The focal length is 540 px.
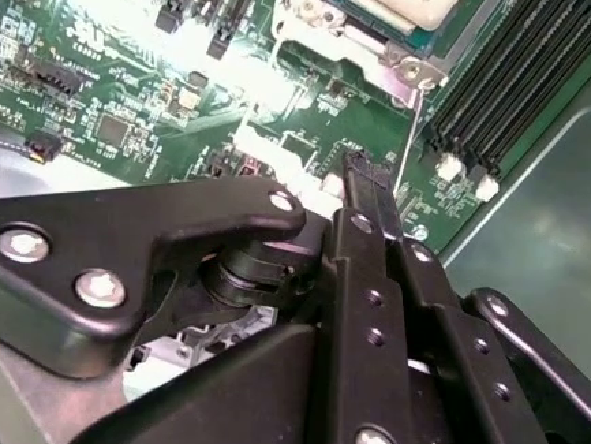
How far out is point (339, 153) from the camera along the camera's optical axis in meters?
0.239

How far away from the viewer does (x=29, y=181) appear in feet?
0.867

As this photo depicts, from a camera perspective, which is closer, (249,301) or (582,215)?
(249,301)

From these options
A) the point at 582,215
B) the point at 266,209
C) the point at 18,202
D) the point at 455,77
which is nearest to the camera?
the point at 18,202

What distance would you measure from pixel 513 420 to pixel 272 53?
172mm

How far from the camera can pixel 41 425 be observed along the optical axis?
0.211ft

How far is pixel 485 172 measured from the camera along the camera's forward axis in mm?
221

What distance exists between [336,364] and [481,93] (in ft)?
0.577

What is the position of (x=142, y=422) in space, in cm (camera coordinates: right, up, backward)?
(-1.7, -2.2, -6.1)

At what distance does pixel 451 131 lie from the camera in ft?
0.746

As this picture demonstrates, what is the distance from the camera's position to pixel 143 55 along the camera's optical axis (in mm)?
216

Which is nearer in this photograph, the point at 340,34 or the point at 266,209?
the point at 266,209

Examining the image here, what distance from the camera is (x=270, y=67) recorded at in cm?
21.8

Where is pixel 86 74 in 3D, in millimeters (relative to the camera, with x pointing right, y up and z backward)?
(-85, 60, -221)

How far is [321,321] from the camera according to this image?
0.301ft

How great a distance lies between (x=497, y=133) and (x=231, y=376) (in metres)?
0.194

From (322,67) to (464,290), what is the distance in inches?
4.56

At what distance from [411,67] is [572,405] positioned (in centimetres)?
14.8

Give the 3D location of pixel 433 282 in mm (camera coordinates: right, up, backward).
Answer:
(30, -13, -117)

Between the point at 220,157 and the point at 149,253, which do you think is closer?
the point at 149,253

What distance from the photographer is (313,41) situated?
199 mm

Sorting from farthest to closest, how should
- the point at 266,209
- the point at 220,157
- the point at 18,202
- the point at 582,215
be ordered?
the point at 220,157, the point at 582,215, the point at 266,209, the point at 18,202
